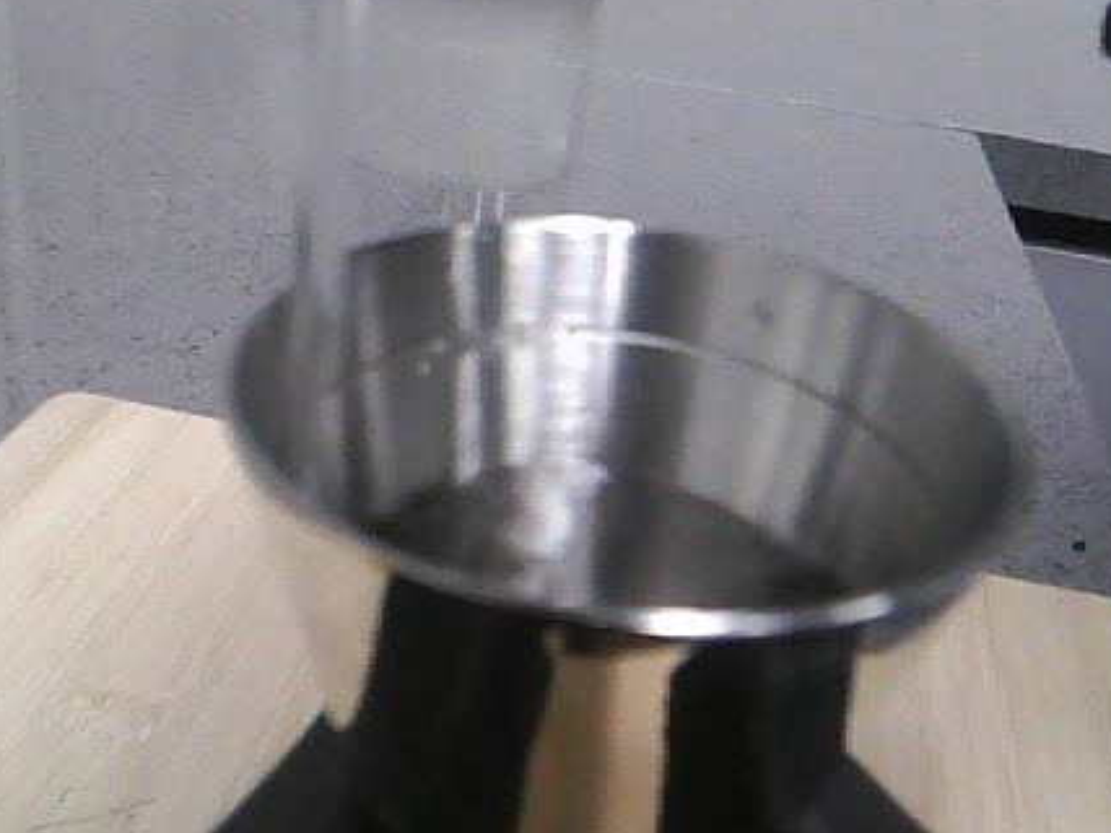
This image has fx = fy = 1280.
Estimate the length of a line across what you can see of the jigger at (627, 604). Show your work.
True size ≈ 4.3 cm
Opposite edges: (324, 696), (1020, 486)
Size in the image = sqrt((1020 - 324)^2 + (696 - 486)^2) = 727 px
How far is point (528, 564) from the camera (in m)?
0.10
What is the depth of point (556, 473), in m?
0.10
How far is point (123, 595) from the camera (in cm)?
26.8
